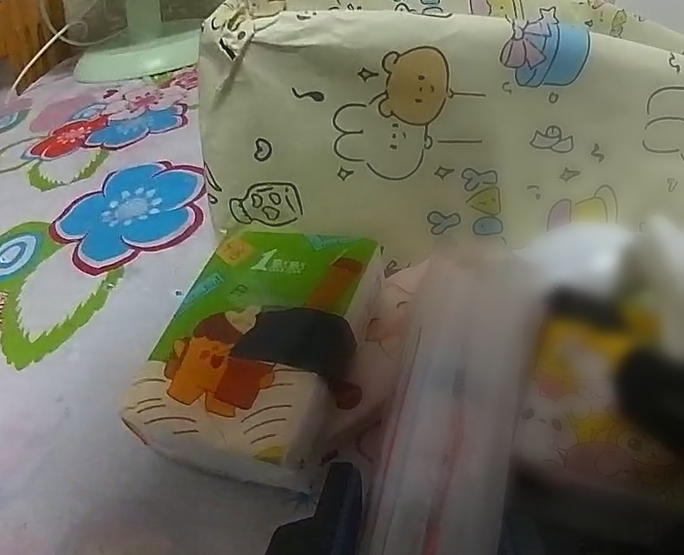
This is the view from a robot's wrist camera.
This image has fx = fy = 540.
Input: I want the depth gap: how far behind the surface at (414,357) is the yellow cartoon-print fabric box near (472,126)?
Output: around 0.041 metres
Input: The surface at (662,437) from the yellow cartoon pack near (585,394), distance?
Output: around 0.032 metres
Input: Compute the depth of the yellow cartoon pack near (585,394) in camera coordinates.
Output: around 0.123 metres
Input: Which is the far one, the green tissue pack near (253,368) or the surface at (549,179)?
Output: the surface at (549,179)
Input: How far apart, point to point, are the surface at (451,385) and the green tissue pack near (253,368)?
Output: around 0.048 metres
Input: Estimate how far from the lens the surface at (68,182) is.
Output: around 0.284 metres
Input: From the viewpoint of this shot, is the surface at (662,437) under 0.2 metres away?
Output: yes
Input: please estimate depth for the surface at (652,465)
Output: around 0.105 metres
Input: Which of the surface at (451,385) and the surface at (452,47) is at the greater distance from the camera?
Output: the surface at (452,47)
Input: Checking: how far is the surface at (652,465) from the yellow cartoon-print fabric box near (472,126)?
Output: around 0.110 metres
